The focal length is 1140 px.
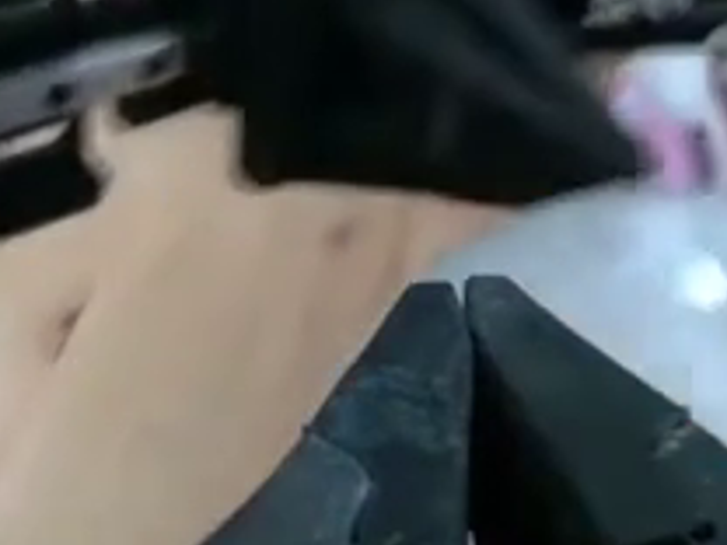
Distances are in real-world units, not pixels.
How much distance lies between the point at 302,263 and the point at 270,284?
18mm

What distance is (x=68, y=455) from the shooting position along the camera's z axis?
15.91 inches

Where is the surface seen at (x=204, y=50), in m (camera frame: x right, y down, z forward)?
(-0.031, -0.044, 0.219)

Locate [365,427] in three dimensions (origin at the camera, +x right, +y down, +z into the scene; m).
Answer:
(0.000, 0.010, 0.075)

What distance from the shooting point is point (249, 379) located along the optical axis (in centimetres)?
42.3

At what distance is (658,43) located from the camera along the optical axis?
560 mm

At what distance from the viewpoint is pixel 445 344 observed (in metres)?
0.088

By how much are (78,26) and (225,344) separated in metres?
0.246

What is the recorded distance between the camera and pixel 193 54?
21.8 centimetres

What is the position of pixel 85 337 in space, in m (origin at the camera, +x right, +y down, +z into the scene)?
(-0.111, 0.025, 0.454)

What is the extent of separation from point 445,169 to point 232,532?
0.159 meters

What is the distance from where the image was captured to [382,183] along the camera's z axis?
0.229 meters

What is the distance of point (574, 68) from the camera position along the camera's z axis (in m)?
0.210

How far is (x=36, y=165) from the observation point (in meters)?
0.214

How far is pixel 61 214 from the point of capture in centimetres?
22.2
